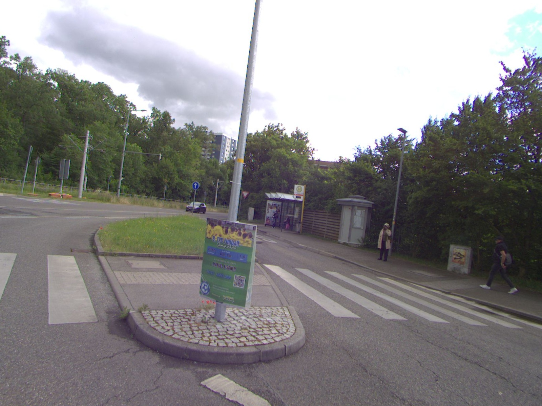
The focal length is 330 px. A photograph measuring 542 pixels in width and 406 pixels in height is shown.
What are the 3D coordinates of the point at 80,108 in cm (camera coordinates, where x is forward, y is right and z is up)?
(6995, -3993, 1916)

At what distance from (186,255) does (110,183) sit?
205ft

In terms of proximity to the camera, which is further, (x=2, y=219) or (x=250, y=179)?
(x=250, y=179)

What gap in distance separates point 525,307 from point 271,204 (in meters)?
21.0

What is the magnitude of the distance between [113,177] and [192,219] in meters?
49.2

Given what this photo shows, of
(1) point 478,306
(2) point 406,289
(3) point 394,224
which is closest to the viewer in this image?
(1) point 478,306

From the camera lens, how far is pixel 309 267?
35.6 ft

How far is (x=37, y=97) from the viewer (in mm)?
55486

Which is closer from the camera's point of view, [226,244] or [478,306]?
[226,244]

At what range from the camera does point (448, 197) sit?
15.1 metres

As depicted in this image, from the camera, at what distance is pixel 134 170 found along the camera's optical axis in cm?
7418

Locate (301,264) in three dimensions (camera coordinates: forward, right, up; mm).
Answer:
(11190, 1019, -1975)

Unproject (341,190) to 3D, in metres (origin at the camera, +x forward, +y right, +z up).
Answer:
(23.42, 4.92, 0.80)

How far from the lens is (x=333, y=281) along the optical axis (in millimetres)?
8893

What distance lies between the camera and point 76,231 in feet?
35.6

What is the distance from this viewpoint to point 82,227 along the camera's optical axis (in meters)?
12.0

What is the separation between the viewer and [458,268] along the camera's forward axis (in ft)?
46.3

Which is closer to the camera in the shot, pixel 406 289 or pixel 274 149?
pixel 406 289

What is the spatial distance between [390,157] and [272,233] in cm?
858

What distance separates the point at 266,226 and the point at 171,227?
16.2 m

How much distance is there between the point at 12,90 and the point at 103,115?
51.9 feet

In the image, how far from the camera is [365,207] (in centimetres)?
1854

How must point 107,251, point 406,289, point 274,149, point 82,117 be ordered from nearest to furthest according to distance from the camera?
point 107,251 < point 406,289 < point 274,149 < point 82,117
